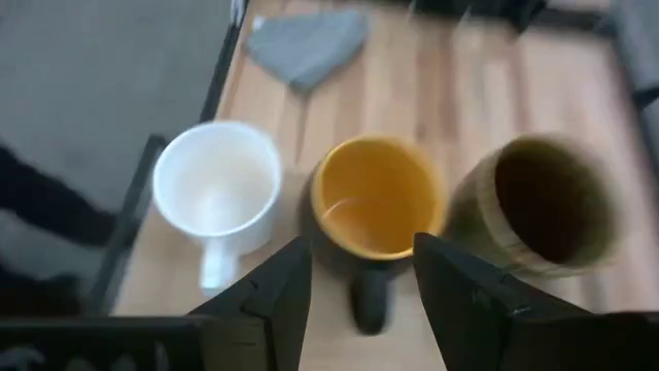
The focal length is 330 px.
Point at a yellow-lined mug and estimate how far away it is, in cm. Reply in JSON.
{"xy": [389, 190], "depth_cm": 28.0}
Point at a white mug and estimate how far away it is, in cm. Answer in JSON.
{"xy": [218, 165], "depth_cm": 27.5}
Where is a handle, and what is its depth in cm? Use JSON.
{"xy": [369, 288], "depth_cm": 24.3}
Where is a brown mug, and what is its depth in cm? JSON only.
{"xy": [531, 220], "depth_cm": 29.6}
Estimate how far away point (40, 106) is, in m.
1.261
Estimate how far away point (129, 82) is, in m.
1.315
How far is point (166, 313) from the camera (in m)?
0.282
